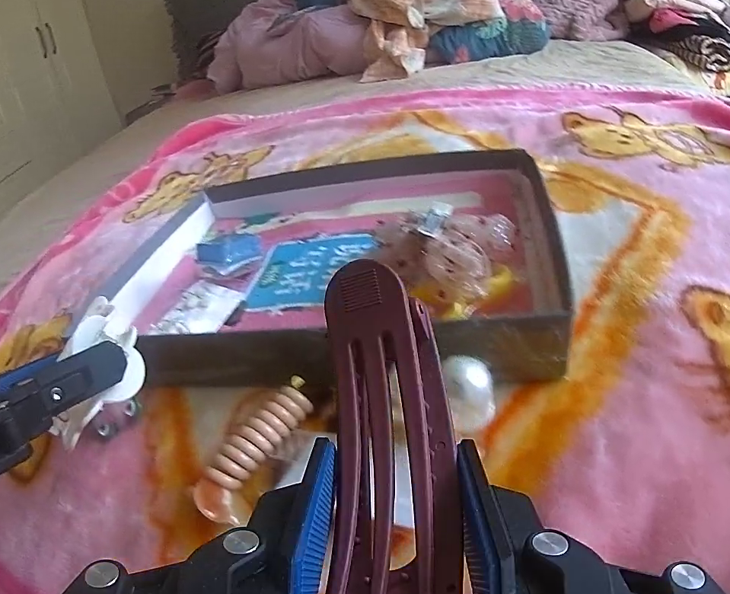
Question: Give me the depth of point [52, 155].
[1] 85.1 in
[2] 179.5 in
Answer: 1

Question: Could you check which is nearer to the camera, point [316, 397] or point [578, 2]?
[1] point [578, 2]
[2] point [316, 397]
Answer: 2

Question: Hey, which is nearer the camera, point [692, 2] or point [498, 331]?
[1] point [692, 2]
[2] point [498, 331]
Answer: 2

Question: Distance between point [52, 155] and point [578, 2] please
[1] 104.9 in
[2] 64.3 in
Answer: 1

Question: How much farther off is point [352, 52] than point [502, 252]?
[1] 35.3 in
[2] 19.7 in
Answer: 1

